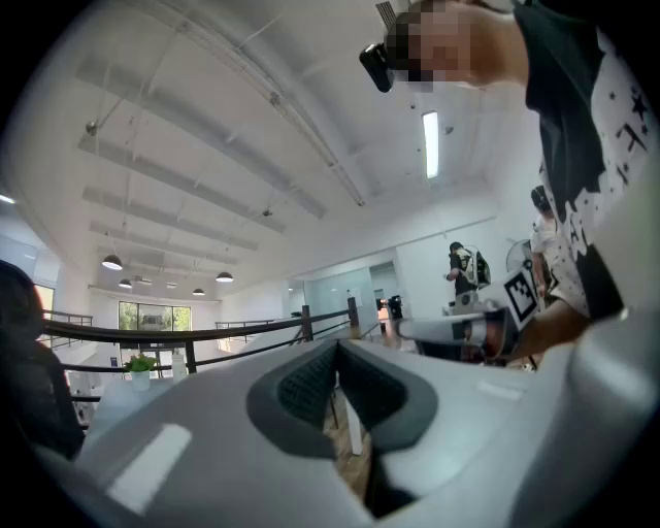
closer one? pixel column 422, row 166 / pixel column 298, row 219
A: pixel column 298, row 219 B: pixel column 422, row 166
B: pixel column 422, row 166
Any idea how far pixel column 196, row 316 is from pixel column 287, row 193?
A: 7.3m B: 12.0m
A: 7.3m
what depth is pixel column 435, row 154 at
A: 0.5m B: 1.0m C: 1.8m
C: 1.8m
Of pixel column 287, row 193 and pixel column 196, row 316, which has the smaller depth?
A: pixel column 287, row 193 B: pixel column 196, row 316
A: pixel column 287, row 193
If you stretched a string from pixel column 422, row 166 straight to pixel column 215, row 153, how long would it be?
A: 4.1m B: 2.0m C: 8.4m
A: 4.1m
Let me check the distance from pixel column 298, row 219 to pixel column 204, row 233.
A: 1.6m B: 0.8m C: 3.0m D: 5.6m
C: 3.0m
